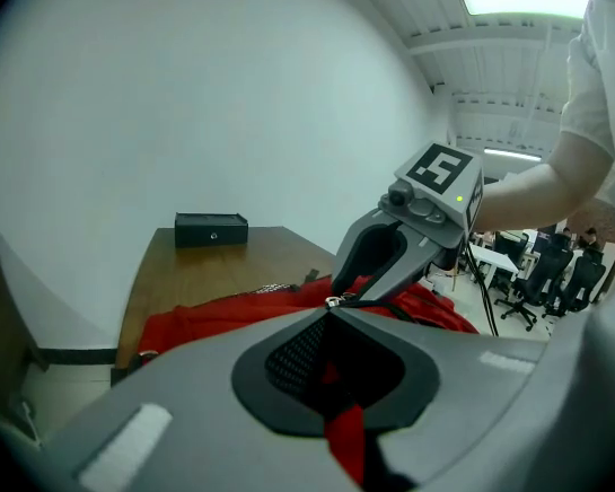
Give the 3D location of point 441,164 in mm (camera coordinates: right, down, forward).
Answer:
(129, -77, 124)

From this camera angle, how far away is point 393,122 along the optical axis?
44.90 inches

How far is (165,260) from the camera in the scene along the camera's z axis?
390mm

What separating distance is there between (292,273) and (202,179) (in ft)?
1.731

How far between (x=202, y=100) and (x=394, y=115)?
145.7cm

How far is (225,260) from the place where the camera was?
46.7 centimetres

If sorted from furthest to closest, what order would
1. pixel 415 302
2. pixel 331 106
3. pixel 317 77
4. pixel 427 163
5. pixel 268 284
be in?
pixel 331 106 > pixel 317 77 > pixel 268 284 > pixel 415 302 > pixel 427 163

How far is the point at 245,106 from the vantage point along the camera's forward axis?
0.567 m

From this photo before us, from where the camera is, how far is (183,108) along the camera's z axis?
1.454 ft

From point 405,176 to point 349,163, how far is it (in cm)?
100.9

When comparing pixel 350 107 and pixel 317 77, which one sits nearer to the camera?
pixel 317 77

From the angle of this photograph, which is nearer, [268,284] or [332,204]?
[268,284]

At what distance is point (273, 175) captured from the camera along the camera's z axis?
77.1 centimetres

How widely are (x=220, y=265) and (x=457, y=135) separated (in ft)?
15.376

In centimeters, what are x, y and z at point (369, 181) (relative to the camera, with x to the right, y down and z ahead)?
(48.2, -50.4, 121.3)

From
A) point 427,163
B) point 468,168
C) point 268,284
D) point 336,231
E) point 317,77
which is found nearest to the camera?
point 468,168

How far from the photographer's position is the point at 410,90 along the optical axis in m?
1.130

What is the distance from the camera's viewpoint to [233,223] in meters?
0.553

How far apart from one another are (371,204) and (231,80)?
4.138ft

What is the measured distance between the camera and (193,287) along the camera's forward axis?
33.5 cm

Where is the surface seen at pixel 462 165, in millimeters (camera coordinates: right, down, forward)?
(142, -72, 111)

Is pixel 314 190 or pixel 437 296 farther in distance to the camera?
pixel 314 190

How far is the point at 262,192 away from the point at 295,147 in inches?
11.21
